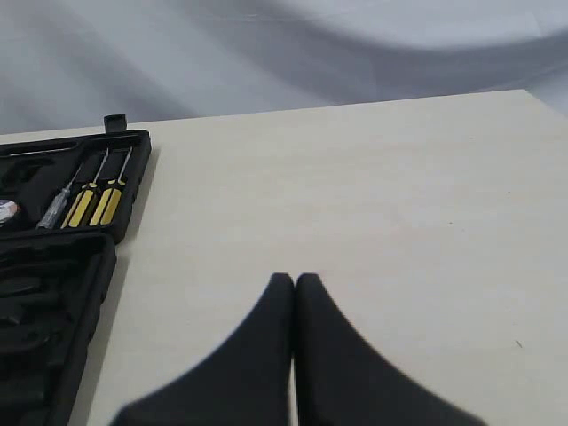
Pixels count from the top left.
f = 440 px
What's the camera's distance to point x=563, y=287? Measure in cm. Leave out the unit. 34.8
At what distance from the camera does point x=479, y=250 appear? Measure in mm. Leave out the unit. 391
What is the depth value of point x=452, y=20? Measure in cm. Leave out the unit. 88.3
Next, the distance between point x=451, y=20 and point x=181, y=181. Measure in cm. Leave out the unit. 66.8
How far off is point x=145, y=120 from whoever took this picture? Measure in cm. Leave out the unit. 100.2
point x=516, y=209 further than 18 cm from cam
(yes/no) yes
